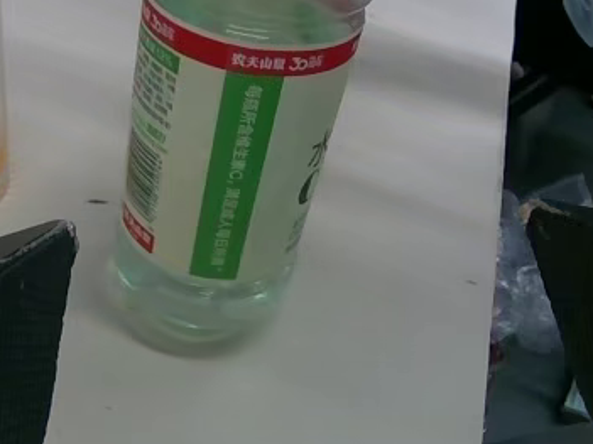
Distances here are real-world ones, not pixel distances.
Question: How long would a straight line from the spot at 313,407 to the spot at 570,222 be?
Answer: Around 14.3 centimeters.

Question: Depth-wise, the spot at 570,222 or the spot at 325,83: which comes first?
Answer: The closer one is the spot at 570,222.

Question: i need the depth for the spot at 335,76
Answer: The spot at 335,76 sits about 17.6 centimeters away.

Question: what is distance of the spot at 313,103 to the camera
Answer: The depth is 17.6 centimeters.

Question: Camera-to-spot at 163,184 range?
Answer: About 18.7 centimeters.

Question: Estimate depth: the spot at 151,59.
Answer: It's about 16.9 centimeters away.

